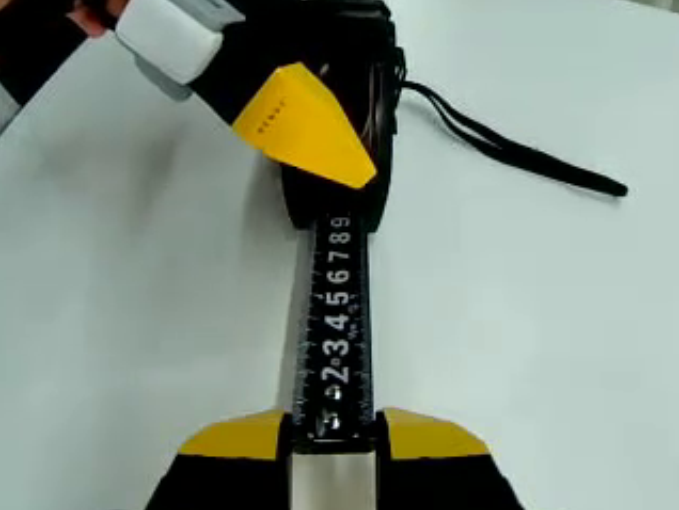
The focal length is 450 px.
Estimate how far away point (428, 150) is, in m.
0.240
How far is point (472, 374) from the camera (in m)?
0.151
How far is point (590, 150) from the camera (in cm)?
24.1
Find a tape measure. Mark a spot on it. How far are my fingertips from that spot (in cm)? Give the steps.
Where the fingertips would meet: pixel (351, 404), depth ≈ 12.5 cm
Tape measure: pixel (334, 385), depth ≈ 12.1 cm
Ahead = object depth - fingertip depth = 12.1 - 12.5 = -0.4 cm
Right of the fingertips ≈ -0.5 cm
Down from the fingertips ≈ -0.8 cm
Straight-line distance = √(ahead² + right² + down²) = √((-0.4)² + (-0.5)² + (-0.8)²) = 1.0 cm
